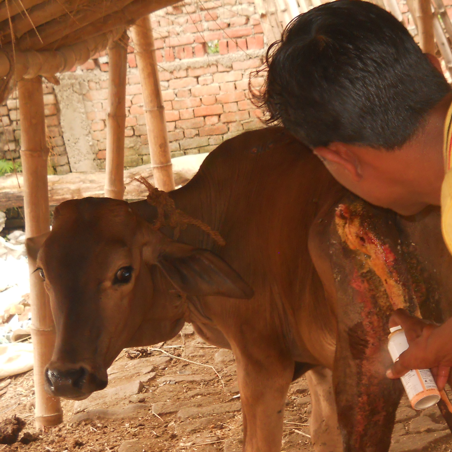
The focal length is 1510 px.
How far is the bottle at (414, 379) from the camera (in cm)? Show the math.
Endpoints: (395, 326), (428, 407)
Physical span ~ 12.5 cm
Span in the image = sqrt((428 - 395)**2 + (407 - 326)**2) = 87 px
Depth = focal length * physical span / span in the image = 1510 * 12.5 / 87 = 217.0 cm
